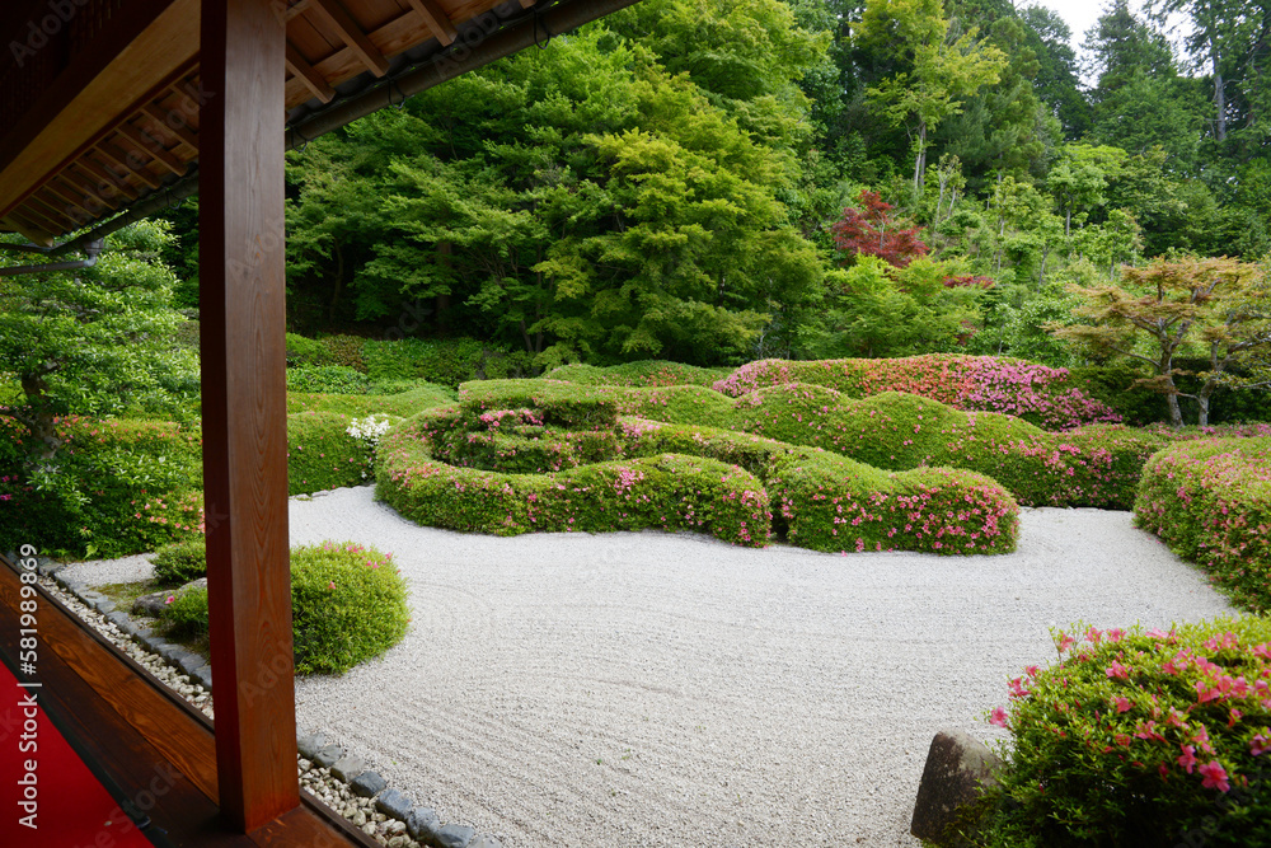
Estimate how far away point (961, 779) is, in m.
1.882
